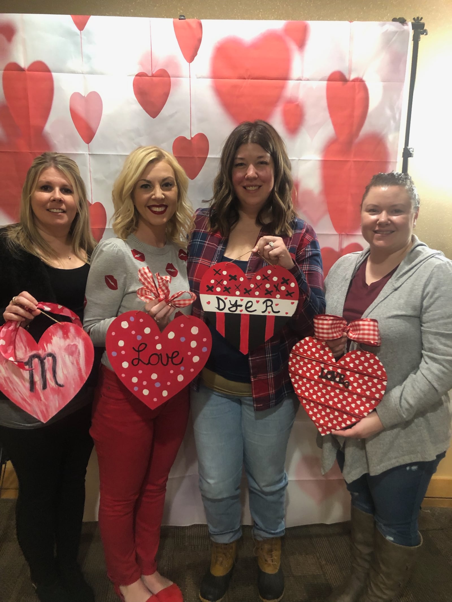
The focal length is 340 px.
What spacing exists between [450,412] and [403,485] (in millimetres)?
262

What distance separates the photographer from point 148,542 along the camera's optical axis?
4.01 ft

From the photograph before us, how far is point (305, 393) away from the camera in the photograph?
1037 mm

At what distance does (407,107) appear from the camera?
4.53 ft

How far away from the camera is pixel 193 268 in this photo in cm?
111

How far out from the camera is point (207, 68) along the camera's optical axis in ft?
4.34

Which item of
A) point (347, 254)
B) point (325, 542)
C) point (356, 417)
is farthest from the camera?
point (325, 542)

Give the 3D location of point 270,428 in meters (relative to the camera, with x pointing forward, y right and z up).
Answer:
(1.13, 0.15, -0.42)

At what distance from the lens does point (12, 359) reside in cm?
92

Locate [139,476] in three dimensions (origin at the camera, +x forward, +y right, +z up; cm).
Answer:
(112, -28, -58)

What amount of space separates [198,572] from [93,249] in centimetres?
131

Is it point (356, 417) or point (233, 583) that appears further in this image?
point (233, 583)

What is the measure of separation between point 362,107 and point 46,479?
5.78ft

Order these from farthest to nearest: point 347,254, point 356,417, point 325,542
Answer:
point 325,542 → point 347,254 → point 356,417

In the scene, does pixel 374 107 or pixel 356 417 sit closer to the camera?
pixel 356 417

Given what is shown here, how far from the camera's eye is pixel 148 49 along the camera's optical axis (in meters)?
1.31

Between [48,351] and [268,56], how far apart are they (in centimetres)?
132

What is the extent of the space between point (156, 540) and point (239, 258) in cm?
106

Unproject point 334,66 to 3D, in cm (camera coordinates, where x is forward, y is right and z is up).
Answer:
(133, 42, 92)

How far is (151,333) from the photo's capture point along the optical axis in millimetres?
979

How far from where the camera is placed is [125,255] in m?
1.04

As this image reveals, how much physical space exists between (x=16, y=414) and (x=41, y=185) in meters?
0.71
